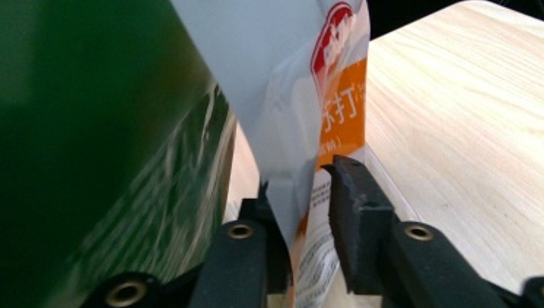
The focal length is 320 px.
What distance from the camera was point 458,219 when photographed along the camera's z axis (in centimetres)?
20.7

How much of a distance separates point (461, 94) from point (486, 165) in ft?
0.278

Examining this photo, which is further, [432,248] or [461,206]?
[461,206]

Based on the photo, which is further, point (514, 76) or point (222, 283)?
point (514, 76)

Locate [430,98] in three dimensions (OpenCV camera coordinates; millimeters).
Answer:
(148, -51, 290)

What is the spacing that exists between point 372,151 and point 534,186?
0.112 metres

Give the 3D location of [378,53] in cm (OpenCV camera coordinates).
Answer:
(12.3, -11.6, 36.4)

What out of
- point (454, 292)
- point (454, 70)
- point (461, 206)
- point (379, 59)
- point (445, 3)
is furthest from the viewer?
point (445, 3)

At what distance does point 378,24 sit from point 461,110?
85.2cm

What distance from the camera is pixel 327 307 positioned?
19.6 centimetres

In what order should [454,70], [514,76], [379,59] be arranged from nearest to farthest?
1. [514,76]
2. [454,70]
3. [379,59]

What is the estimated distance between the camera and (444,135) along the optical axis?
0.258m

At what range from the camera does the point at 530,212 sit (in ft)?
0.643

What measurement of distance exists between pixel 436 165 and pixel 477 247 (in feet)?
0.226

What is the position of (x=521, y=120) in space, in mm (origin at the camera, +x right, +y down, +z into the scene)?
(197, -26, 243)

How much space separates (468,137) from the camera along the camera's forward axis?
0.248m

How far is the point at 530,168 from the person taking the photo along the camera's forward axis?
8.46 inches

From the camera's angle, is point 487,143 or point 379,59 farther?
point 379,59

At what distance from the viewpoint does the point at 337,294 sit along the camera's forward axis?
0.199 metres

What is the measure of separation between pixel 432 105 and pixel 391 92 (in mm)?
43

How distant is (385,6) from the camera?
0.982 m

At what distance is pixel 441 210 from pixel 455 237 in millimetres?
21

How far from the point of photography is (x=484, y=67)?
0.295m
